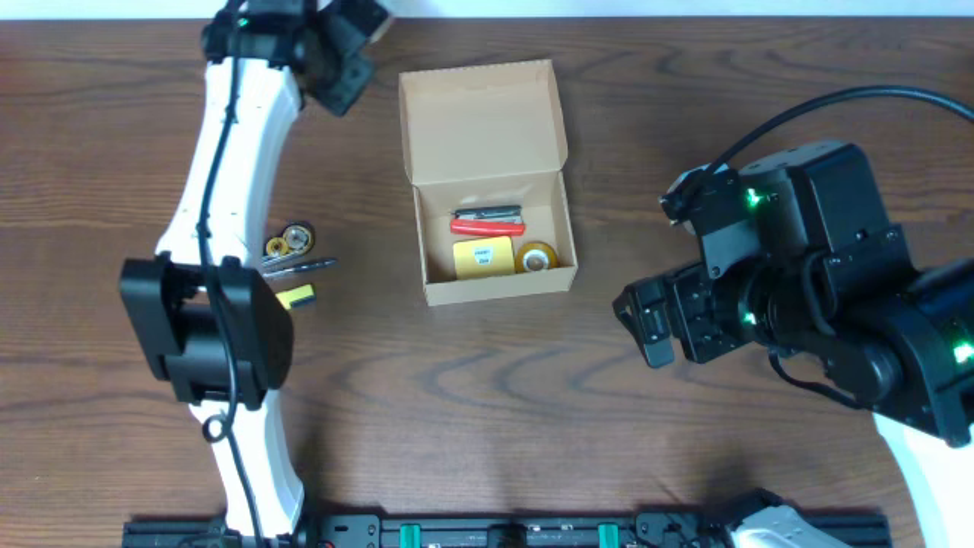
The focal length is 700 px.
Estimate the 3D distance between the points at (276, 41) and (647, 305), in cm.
35.8
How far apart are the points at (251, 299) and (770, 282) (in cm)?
34.4
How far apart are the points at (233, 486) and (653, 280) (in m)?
0.41
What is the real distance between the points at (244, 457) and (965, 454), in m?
0.51
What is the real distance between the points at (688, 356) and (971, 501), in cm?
18.9
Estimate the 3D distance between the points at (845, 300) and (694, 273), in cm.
12.1
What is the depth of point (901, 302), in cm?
33.6
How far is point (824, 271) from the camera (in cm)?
37.5
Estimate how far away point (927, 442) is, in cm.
34.1
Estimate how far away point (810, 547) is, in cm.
58.7
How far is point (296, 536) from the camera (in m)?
0.69
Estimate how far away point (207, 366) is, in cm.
51.9
